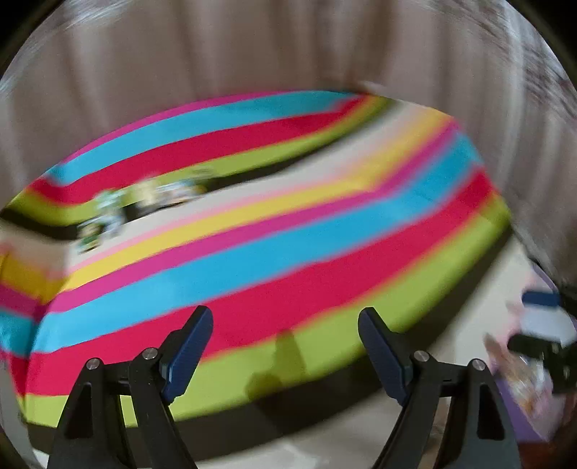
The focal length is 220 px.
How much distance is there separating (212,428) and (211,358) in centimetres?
6.6

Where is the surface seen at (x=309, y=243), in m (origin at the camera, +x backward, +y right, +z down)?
(-0.277, 0.030, -0.008)

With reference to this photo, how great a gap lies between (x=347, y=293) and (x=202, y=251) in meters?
0.188

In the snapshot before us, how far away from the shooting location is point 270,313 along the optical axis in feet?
0.690

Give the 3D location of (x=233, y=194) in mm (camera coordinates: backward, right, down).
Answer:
(-382, -92, -99)

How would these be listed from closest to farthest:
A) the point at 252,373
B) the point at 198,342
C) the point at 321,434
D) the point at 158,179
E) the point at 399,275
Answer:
the point at 198,342 → the point at 321,434 → the point at 252,373 → the point at 399,275 → the point at 158,179

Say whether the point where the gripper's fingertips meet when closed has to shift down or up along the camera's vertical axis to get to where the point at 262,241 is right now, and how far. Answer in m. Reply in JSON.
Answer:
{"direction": "up", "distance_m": 0.045}

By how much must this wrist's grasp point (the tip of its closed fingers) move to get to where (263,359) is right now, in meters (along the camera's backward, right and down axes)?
(-0.045, -0.019, 0.060)

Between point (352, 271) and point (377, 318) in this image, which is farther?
point (352, 271)

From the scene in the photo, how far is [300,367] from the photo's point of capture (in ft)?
0.554

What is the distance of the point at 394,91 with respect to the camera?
0.414 metres

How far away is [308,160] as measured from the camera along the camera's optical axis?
436mm

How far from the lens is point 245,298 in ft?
0.737

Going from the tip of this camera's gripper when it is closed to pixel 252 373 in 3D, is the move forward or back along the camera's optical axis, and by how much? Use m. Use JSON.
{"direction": "forward", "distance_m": 0.036}

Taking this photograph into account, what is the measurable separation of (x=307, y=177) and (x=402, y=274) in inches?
10.29

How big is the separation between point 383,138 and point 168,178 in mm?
446

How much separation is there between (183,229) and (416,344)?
33.9cm

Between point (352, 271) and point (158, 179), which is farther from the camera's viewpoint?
point (158, 179)

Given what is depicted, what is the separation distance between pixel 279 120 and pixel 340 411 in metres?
0.546

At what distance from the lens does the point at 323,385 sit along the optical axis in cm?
15.5

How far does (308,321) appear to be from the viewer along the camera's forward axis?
0.202 metres

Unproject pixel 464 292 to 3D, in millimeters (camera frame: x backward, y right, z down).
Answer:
(-195, 209, 49)

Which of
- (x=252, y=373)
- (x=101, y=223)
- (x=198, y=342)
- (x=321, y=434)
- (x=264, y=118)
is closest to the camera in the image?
(x=198, y=342)

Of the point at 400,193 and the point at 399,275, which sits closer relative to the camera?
the point at 399,275

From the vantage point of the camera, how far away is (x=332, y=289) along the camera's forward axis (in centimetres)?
22.6

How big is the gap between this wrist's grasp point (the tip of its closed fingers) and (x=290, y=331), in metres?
0.076

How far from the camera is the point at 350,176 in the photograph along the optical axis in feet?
1.285
